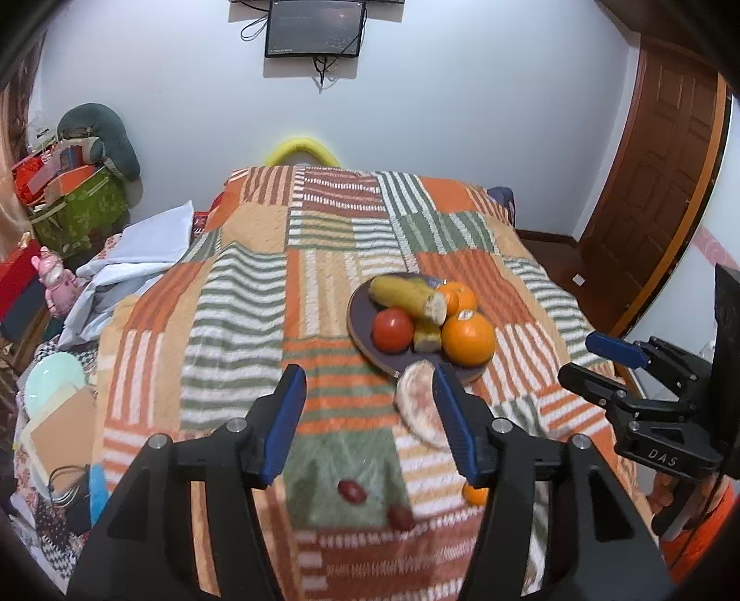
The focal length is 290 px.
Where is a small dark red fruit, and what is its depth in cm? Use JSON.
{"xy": [391, 332], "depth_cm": 30.7}
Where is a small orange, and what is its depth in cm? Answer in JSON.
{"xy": [468, 336], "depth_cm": 30.0}
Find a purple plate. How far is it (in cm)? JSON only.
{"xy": [360, 309], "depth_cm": 35.4}
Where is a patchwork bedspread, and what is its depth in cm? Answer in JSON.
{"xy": [255, 299], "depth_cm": 36.0}
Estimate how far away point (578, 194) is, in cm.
163.2
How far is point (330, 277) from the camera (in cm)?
42.9
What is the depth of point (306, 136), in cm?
115.0
